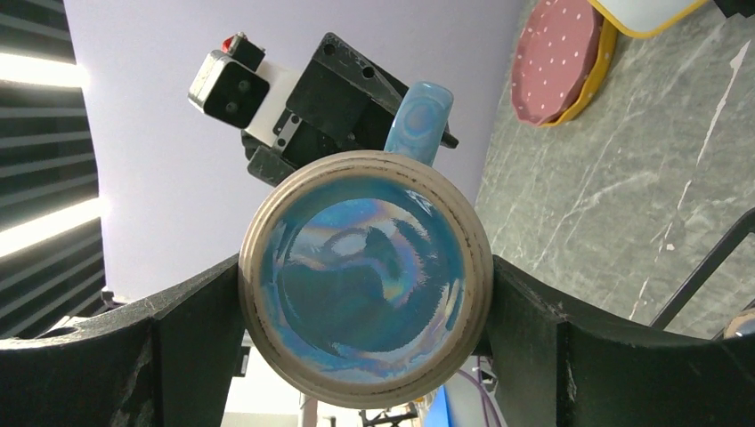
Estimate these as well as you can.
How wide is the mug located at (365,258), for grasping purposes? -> 7.9 centimetres
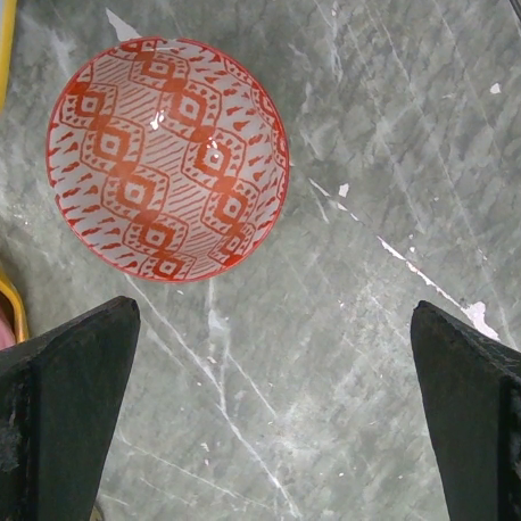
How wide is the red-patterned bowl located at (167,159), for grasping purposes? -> 11.7 centimetres
